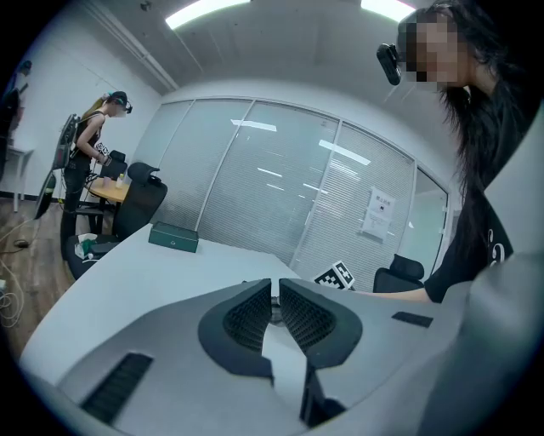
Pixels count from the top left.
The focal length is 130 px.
Need the farther of the spot at x=236, y=273 and the spot at x=233, y=180 from the camera. Answer in JSON.
=> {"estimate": "spot at x=233, y=180"}
How much distance separates the camera from the spot at x=230, y=179, in metres? Answer in JSON.
=> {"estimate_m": 1.24}
i need the depth for the spot at x=212, y=171
Report lengths in metres. Answer in JSON.
=> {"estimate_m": 1.26}
How far is the spot at x=265, y=147 from where the picture was taken, in metres? Answer in JSON.
=> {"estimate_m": 1.21}
How far from the camera would you say the spot at x=191, y=197 is, in metres? Answer in JSON.
=> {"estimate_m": 1.27}
what depth is the spot at x=297, y=137 at
Report lengths in metres. Answer in JSON.
=> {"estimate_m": 1.18}
